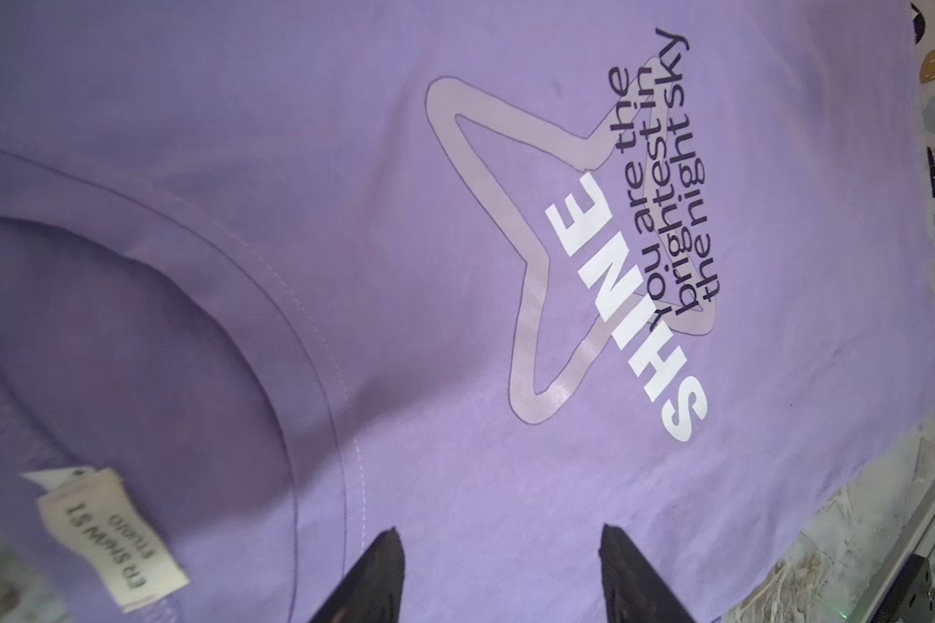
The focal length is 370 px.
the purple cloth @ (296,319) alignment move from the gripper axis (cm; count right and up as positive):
[-7, 4]
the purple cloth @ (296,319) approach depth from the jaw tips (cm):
5
